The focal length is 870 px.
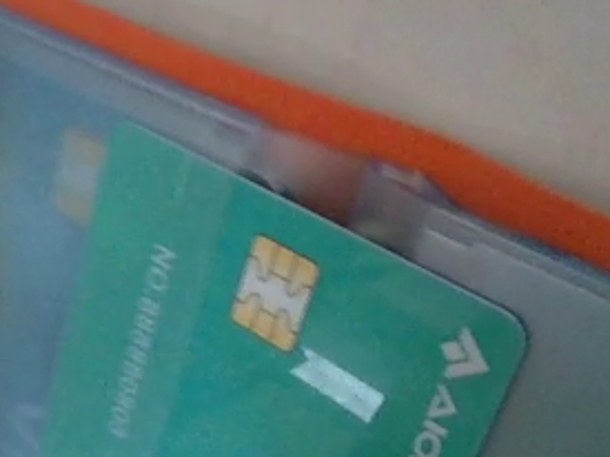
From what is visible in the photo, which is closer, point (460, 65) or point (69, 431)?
point (460, 65)

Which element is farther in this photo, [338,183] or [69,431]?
[69,431]

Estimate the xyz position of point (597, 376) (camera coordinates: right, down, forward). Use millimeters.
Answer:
(28, 14, 83)

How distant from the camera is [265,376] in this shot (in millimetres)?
102

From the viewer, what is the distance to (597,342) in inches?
3.25

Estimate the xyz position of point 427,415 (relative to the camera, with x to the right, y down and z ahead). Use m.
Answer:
(0.013, 0.020, 0.092)

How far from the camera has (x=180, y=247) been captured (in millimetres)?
106

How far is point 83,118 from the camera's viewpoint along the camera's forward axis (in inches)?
4.46

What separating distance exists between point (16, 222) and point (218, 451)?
4.4 centimetres

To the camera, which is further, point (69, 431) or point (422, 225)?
point (69, 431)

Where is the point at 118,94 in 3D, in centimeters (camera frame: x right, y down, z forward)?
(-2.4, -1.7, 11.0)

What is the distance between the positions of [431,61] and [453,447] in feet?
0.136

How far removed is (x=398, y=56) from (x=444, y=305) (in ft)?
0.093

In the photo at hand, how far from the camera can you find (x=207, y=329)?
0.105 metres

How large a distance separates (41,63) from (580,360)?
3.09 inches

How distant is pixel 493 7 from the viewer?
92 millimetres

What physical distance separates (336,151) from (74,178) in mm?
38

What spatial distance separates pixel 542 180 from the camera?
92 mm

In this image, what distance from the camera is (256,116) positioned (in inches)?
4.00

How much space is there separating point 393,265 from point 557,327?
0.018 m

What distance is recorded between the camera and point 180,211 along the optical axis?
0.345 feet
